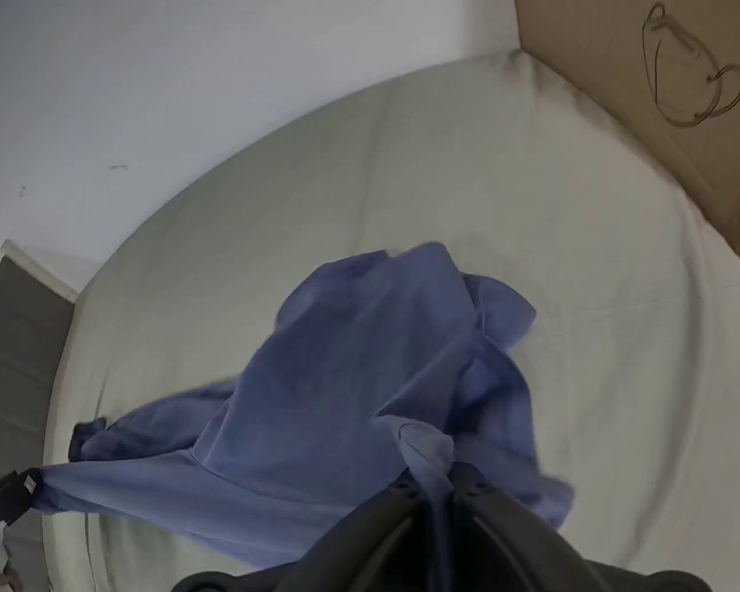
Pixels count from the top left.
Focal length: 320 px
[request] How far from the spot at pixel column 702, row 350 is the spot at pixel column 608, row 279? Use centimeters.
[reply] about 9.2 cm
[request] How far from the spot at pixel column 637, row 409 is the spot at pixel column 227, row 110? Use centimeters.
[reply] about 80.1 cm
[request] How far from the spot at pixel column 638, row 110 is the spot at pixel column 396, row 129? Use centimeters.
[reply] about 31.5 cm
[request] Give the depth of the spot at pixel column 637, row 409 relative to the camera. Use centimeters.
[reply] about 14.5 cm
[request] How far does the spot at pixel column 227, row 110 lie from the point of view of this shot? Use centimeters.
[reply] about 58.7 cm
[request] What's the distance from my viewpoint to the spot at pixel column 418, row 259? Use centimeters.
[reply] about 24.9 cm
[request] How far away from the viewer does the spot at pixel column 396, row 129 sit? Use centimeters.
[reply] about 42.5 cm
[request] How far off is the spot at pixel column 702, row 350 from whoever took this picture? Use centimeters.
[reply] about 13.9 cm
